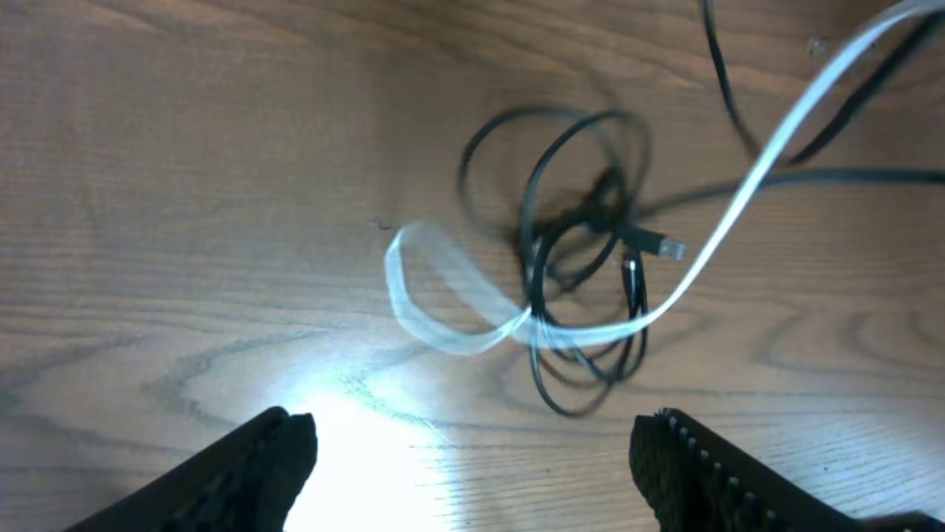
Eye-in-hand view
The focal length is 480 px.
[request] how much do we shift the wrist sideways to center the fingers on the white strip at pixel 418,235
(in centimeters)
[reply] 3.9 cm to the left, more or less.
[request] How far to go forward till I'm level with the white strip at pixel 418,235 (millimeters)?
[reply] Roughly 229 mm ahead of the tips.
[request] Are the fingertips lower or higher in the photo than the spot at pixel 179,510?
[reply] The fingertips are higher in the photo.
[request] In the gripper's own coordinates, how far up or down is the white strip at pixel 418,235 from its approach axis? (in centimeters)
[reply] It's 5.1 cm down.
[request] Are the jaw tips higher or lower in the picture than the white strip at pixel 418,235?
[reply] The jaw tips are lower in the picture.
